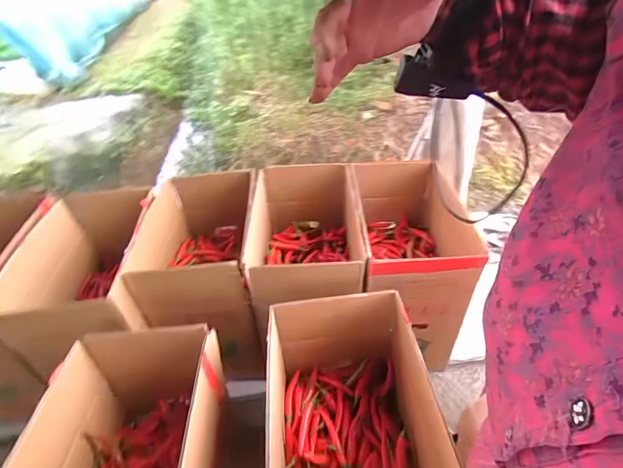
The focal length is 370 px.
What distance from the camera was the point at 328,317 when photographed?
921 millimetres

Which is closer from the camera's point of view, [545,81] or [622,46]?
[622,46]

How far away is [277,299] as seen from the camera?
0.96 m

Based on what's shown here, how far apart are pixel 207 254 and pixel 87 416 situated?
59.8 centimetres

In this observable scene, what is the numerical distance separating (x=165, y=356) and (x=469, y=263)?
2.667 feet

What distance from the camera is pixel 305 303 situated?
87.5 cm

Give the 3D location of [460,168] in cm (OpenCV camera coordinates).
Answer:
(56.2, -24.5, 143.3)

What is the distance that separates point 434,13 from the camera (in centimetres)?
31.6

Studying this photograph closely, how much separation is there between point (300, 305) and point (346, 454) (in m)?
0.35

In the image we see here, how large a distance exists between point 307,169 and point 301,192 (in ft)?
0.35

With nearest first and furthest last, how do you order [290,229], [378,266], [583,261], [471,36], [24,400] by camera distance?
[583,261], [471,36], [378,266], [24,400], [290,229]

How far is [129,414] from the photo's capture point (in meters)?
0.90

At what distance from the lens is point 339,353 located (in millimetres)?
1009

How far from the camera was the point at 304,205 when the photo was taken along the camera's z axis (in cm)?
142.3

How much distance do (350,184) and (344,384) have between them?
689 mm

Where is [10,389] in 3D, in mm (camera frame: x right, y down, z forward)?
(-877, 452, 1033)

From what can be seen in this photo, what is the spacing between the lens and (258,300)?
0.97 meters

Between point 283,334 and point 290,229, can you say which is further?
point 290,229

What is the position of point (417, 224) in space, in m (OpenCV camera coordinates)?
(0.422, -0.038, 1.490)

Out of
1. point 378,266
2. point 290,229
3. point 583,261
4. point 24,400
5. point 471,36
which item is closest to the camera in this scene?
point 583,261

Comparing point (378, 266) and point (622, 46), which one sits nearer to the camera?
point (622, 46)

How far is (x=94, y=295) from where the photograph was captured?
48.54 inches

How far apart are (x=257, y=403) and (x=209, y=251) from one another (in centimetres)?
55.2
